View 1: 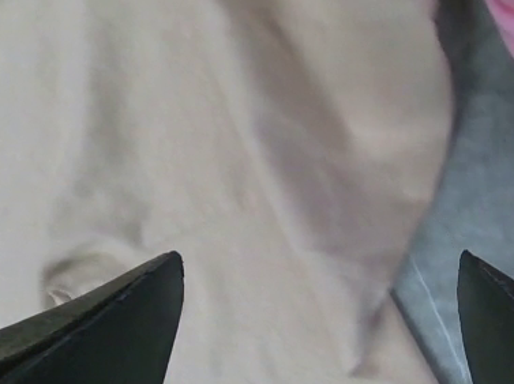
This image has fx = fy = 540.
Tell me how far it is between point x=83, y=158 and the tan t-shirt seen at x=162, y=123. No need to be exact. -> 5 cm.
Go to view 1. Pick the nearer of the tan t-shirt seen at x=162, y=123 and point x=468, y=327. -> Point x=468, y=327.
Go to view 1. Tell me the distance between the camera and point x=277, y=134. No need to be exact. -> 23 cm.
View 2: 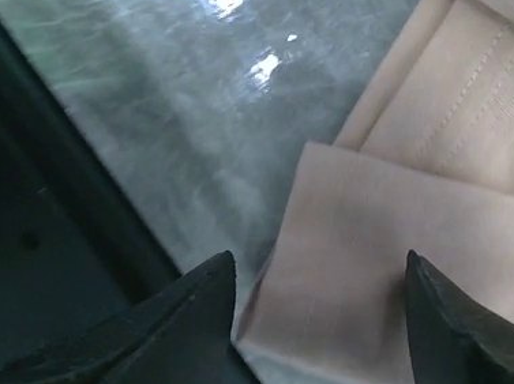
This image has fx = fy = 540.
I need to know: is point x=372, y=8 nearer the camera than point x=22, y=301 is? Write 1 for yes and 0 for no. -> 1
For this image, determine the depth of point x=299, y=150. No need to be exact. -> 15 cm.
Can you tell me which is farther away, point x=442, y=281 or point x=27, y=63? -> Point x=27, y=63.
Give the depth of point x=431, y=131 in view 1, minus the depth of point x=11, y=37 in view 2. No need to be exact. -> 4 cm.
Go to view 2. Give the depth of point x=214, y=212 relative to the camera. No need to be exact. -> 17 cm.
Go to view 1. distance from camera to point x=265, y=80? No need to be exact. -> 22 cm.
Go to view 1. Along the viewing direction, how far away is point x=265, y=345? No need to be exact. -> 27 cm.
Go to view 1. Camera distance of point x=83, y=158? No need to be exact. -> 26 cm.
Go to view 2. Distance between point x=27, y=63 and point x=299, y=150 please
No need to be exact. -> 8 cm.
